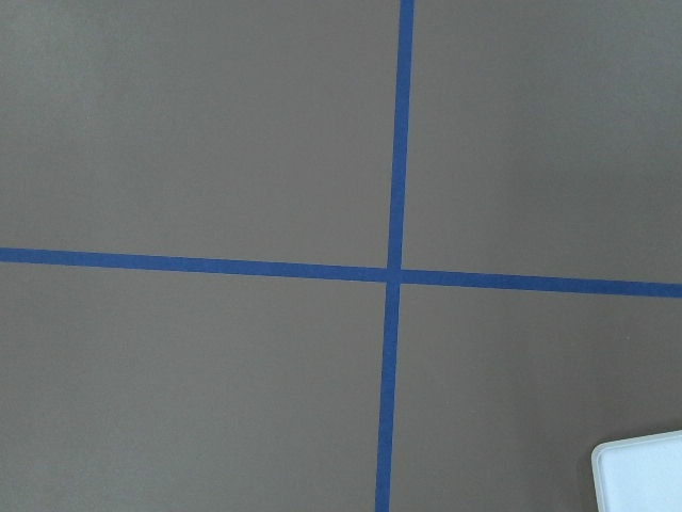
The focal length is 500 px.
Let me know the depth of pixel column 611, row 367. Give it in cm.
35.0 cm
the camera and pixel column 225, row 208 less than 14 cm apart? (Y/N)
N
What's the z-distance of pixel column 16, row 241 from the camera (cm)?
35.5 cm
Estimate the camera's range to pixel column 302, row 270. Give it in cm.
35.3 cm
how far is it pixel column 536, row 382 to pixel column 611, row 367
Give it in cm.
5.4 cm
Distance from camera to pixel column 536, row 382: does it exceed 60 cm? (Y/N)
N
